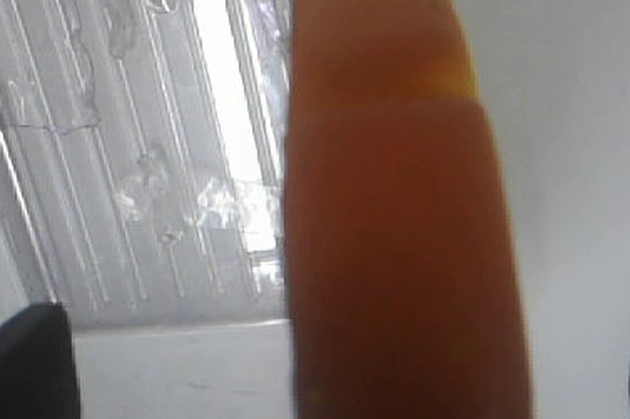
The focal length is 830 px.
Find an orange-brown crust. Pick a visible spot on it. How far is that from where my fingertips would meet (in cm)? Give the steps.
Where the fingertips would meet: at (340, 350), depth ≈ 12.0 cm
Orange-brown crust: at (388, 264), depth ≈ 7.2 cm
Forward = object depth − fingertip depth = 7.2 − 12.0 = -4.8 cm
Right of the fingertips ≈ 0.4 cm
Down from the fingertips ≈ -2.0 cm
Distance = √(forward² + right² + down²) = √((-4.8)² + 0.4² + (-2.0)²) = 5.2 cm
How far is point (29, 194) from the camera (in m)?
0.220
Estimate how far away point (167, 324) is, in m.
0.231
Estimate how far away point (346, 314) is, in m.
0.072
